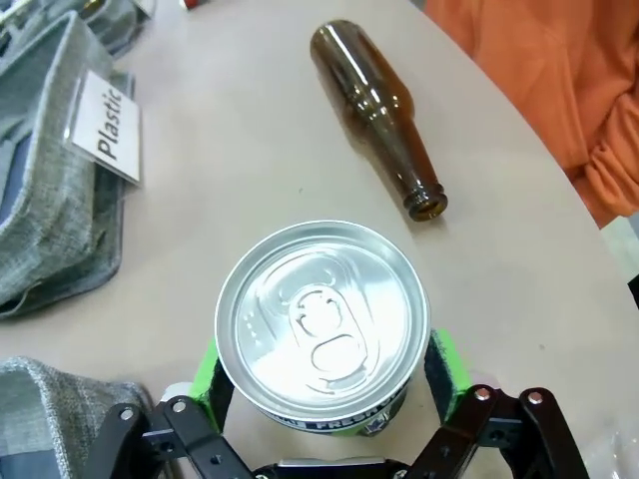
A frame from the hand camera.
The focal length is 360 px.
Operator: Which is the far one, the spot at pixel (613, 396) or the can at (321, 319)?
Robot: spot at pixel (613, 396)
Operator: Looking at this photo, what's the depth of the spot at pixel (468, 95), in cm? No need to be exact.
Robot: 28
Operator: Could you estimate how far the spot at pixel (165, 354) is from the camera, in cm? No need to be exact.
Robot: 22
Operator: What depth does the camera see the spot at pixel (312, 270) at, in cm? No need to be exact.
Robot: 10
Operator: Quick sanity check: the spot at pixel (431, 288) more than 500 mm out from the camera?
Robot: No.
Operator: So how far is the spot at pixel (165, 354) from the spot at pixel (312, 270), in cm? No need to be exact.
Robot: 17
